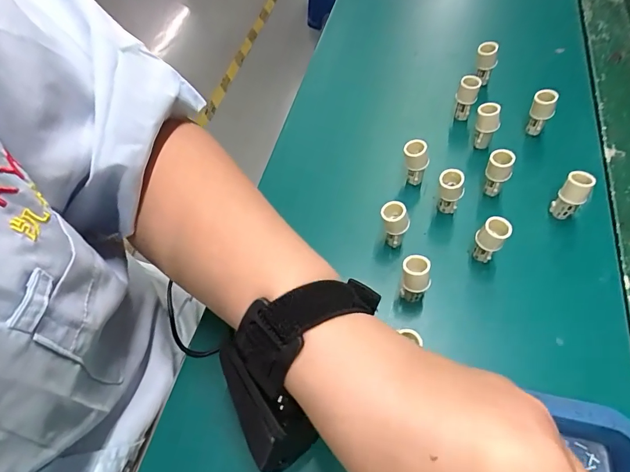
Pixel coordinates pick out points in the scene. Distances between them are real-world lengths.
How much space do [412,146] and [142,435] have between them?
29.7 cm

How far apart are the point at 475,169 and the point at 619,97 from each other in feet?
0.582

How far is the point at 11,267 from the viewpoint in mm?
159

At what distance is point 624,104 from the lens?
39.2cm

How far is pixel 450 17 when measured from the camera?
2.075 ft

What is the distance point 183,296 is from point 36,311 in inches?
11.37

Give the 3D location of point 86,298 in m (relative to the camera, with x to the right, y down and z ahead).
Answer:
(-0.113, 0.031, 0.197)

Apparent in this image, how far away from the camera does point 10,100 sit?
17.8 centimetres

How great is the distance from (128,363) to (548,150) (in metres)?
0.391

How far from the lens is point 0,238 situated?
0.159 m

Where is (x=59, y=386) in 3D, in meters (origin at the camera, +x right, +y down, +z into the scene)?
(-0.114, 0.067, 0.177)

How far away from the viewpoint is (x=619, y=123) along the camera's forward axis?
37.8 centimetres

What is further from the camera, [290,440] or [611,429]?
[611,429]

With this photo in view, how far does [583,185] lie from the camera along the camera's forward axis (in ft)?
0.993

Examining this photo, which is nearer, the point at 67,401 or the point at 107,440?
the point at 67,401

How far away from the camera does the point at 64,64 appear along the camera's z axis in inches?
7.87

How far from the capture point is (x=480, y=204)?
1.168 feet

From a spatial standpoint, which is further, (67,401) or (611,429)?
(611,429)

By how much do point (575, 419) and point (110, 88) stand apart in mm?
328

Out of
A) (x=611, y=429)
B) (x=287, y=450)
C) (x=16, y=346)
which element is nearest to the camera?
(x=16, y=346)

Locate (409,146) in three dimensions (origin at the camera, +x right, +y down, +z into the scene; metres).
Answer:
(0.080, -0.075, 0.337)

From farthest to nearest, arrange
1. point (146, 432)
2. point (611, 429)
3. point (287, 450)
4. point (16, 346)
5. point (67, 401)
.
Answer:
point (146, 432) > point (611, 429) > point (287, 450) > point (67, 401) > point (16, 346)

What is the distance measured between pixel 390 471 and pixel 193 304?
336 mm
